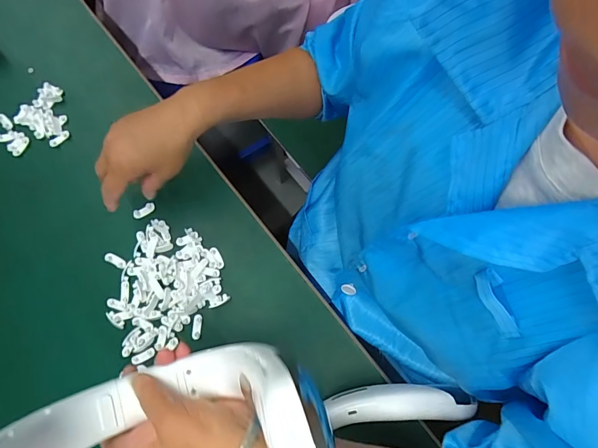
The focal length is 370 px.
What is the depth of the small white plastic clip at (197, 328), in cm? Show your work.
Edges: (198, 314), (195, 340)
Real size: about 3.2 cm
Apparent size = sqrt((198 - 195)^2 + (340 - 314)^2) = 26 px
Depth = focal length * real size / apparent size = 370 * 3.2 / 26 = 45.5 cm
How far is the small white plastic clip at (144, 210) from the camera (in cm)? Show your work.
Edges: (133, 217), (154, 205)
Real size: about 3.1 cm
Apparent size = sqrt((154 - 133)^2 + (217 - 205)^2) = 24 px
Depth = focal length * real size / apparent size = 370 * 3.1 / 24 = 47.8 cm
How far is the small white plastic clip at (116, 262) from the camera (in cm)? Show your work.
Edges: (105, 254), (126, 267)
Real size: about 3.0 cm
Apparent size = sqrt((126 - 105)^2 + (267 - 254)^2) = 25 px
Depth = focal length * real size / apparent size = 370 * 3.0 / 25 = 44.4 cm
